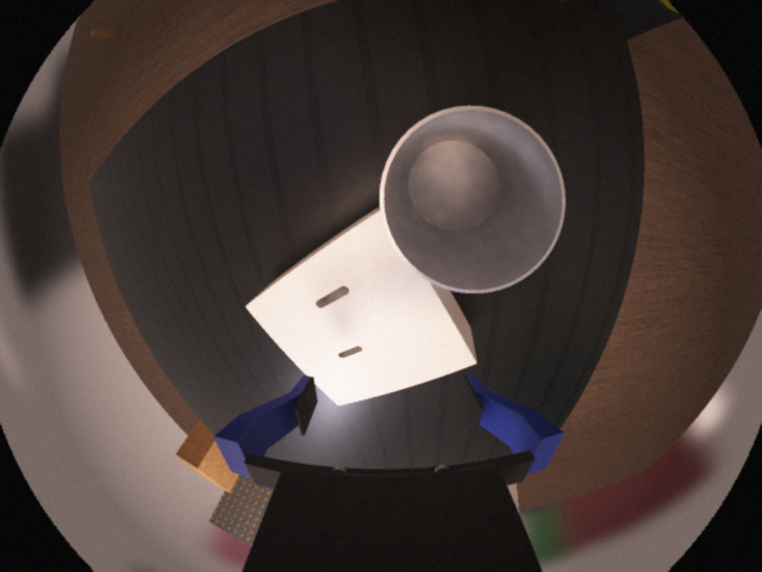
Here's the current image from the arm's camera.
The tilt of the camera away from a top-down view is 29 degrees.
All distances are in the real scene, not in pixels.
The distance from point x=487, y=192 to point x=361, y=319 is 0.117m.
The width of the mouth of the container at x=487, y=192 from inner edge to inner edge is 0.067m.
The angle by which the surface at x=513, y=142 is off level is 89 degrees.
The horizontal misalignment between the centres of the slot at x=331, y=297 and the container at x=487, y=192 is 0.098m.
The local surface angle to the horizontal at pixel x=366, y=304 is 0 degrees.
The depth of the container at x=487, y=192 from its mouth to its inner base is 0.079m.
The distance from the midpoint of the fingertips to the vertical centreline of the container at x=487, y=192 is 0.107m.
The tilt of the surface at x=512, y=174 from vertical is 3 degrees.
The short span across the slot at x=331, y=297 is 0.006m.
